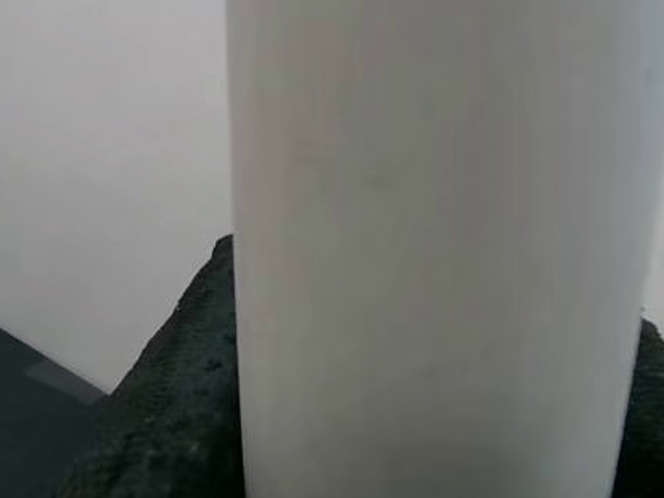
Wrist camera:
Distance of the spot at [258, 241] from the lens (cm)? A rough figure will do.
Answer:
Roughly 6 centimeters.
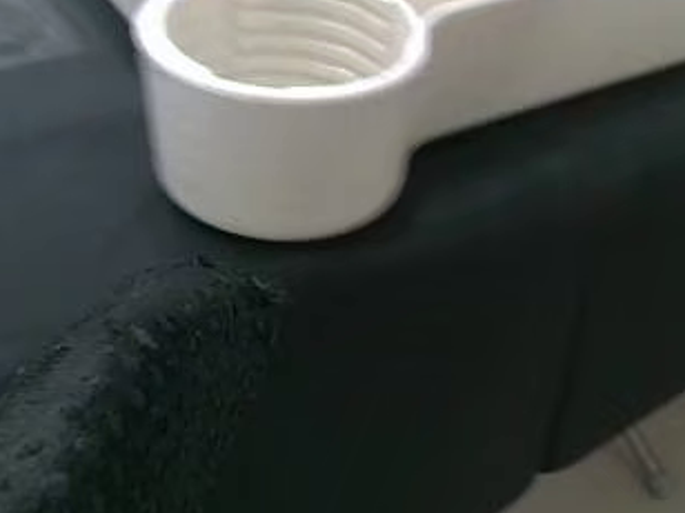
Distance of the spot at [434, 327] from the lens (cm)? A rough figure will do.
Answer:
Roughly 21 centimeters.
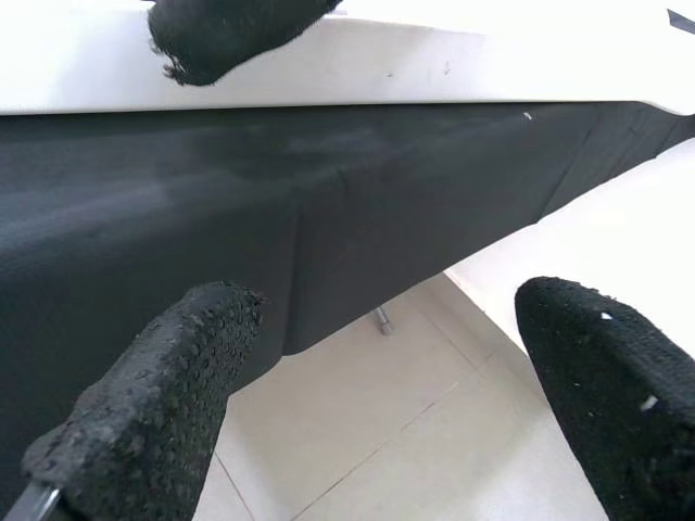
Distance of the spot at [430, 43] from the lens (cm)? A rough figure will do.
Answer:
Roughly 19 centimeters.
